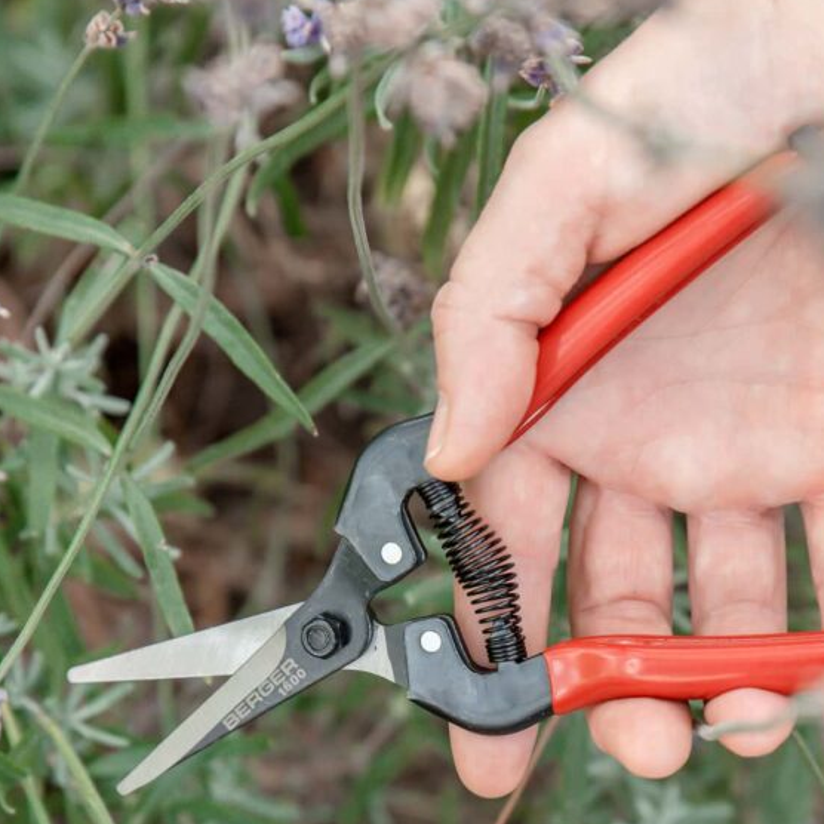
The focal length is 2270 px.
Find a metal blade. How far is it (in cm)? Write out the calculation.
Location: (251, 698)
Edge pixels: (117, 784), (389, 630)
Size in pixels = √((389 − 117)² + (784 − 630)²) = 313 px
Physical size ≈ 5.7 cm
Distance = focal length × physical size / size in pixels = 2270 × 5.7 / 313 = 41.3 cm
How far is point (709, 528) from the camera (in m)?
0.460
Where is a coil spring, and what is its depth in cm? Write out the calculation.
Location: (479, 568)
Edge pixels: (436, 477), (520, 661)
Size in pixels = √((520 − 436)² + (661 − 477)²) = 202 px
Physical size ≈ 3.8 cm
Distance = focal length × physical size / size in pixels = 2270 × 3.8 / 202 = 42.7 cm
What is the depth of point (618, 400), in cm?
45.1
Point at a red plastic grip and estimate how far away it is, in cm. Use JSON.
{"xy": [746, 660], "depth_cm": 42.1}
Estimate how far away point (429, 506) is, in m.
0.427
